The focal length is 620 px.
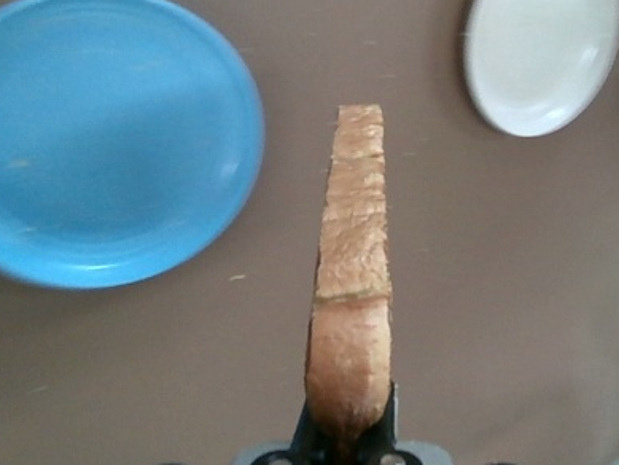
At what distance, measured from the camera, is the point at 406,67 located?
1.679ft

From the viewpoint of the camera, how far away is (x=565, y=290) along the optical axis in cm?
76.3

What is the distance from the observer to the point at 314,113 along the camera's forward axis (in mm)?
491

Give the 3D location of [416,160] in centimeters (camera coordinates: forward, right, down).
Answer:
(55.9, 9.9, -6.7)

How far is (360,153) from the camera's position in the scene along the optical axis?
0.195m

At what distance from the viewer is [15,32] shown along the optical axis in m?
0.365

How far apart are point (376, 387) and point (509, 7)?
0.485 metres

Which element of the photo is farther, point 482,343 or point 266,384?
point 482,343

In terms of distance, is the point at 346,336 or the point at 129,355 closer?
the point at 346,336

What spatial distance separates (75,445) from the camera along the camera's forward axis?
52.0 cm

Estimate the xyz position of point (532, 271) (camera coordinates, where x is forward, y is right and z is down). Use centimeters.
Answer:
(71.3, 26.5, 4.7)

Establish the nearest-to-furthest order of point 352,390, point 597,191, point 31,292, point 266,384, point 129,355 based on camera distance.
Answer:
1. point 352,390
2. point 31,292
3. point 129,355
4. point 266,384
5. point 597,191

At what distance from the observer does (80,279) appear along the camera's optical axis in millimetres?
439

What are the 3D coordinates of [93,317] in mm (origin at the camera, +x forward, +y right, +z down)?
(480, -156, 61)

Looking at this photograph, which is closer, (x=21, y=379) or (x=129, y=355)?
(x=21, y=379)

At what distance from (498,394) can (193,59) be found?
1.920 feet

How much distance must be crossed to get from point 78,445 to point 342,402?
0.445 metres

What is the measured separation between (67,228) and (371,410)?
34.7 centimetres

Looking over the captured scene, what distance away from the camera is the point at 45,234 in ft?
1.406

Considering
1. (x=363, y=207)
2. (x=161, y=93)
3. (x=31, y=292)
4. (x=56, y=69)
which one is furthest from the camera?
(x=31, y=292)

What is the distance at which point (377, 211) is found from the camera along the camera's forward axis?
0.566ft

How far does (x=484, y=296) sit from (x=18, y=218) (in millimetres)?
477

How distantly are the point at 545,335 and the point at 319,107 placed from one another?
18.85 inches
